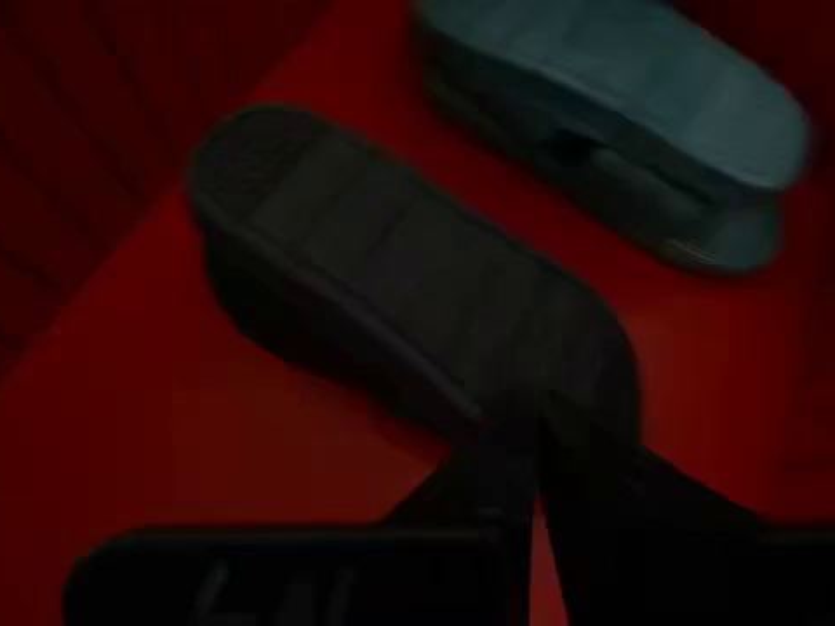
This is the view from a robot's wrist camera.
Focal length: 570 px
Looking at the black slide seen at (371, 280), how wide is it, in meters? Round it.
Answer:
around 0.09 meters
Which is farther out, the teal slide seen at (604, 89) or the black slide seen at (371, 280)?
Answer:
the teal slide
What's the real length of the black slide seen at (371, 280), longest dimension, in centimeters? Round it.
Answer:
around 22 centimeters
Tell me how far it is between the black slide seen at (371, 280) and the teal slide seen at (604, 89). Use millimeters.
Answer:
around 164 millimeters
